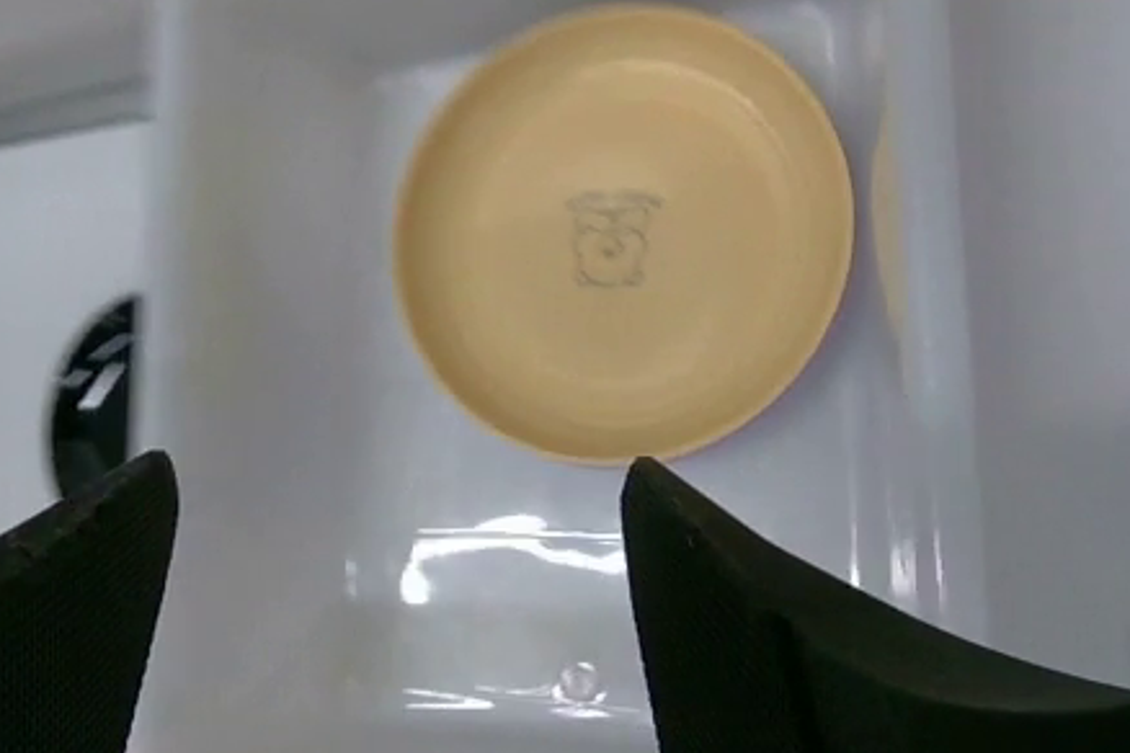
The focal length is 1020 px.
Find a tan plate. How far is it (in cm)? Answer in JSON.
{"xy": [628, 210], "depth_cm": 45.6}
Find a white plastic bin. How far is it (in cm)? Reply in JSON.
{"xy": [393, 689], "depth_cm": 48.6}
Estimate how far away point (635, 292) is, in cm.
45.0
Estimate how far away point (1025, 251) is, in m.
0.403
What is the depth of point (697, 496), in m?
0.120
